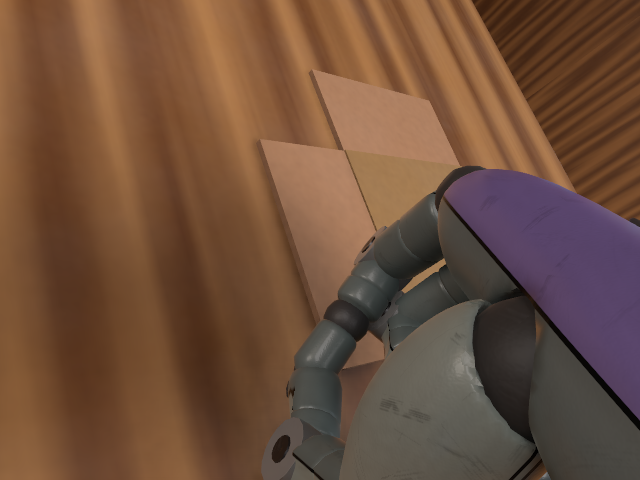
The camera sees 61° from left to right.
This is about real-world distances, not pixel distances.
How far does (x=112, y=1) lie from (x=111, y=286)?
124mm

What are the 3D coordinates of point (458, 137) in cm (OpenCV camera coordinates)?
(9.0, -6.7, 35.2)

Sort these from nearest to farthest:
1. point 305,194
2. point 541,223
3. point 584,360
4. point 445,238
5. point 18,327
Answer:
point 584,360, point 541,223, point 445,238, point 18,327, point 305,194

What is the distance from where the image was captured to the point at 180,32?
0.23m

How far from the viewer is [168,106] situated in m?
0.21

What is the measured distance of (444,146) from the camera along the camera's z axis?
1.073 ft

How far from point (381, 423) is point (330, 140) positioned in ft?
0.63

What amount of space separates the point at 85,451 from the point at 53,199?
0.240 ft

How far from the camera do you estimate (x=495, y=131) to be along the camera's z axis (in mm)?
395

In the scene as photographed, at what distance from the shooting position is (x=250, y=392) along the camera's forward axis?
0.562 ft

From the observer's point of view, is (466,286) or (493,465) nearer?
(493,465)

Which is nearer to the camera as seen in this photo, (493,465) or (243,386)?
(493,465)

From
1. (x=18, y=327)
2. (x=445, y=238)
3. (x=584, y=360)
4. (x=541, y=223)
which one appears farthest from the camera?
(x=18, y=327)

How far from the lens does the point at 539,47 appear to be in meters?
2.10

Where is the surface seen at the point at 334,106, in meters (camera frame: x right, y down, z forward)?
(0.007, -0.068, 0.273)

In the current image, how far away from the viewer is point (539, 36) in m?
2.10

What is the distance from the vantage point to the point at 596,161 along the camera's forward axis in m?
1.95

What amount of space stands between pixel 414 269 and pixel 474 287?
0.06 m

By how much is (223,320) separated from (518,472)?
0.12m

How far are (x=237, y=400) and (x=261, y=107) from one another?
132 mm

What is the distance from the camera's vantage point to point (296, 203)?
222mm

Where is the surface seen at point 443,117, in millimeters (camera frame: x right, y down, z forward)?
(81, -80, 352)

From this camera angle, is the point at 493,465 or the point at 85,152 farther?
the point at 85,152
